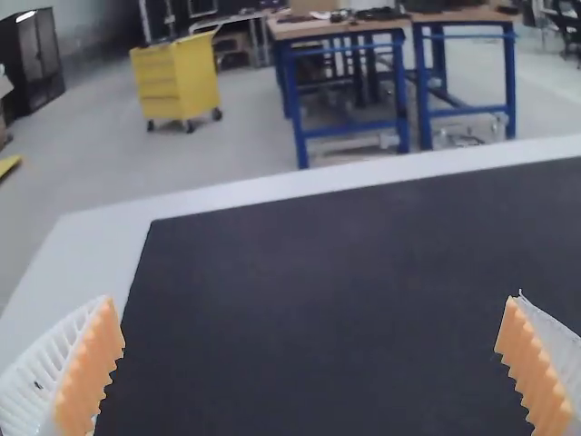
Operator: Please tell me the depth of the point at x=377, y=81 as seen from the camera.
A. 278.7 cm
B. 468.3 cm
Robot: B
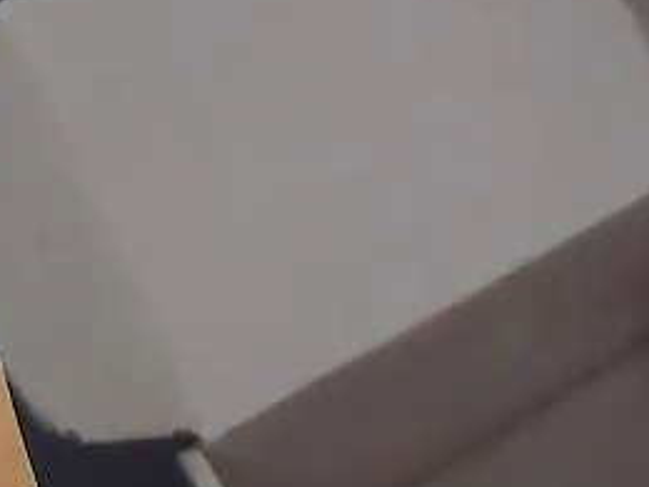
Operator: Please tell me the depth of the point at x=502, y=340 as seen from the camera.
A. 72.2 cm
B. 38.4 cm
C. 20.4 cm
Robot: B
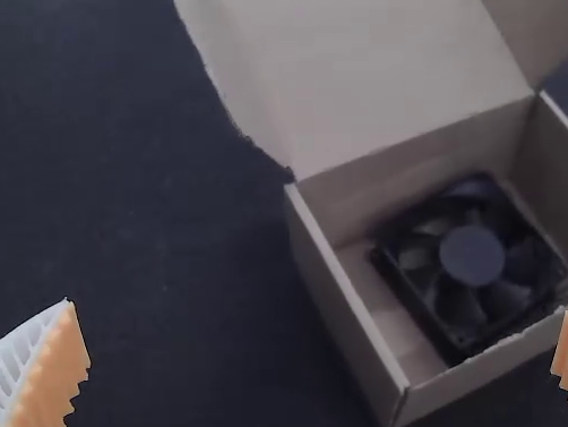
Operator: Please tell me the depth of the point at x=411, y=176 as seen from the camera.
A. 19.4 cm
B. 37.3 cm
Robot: B
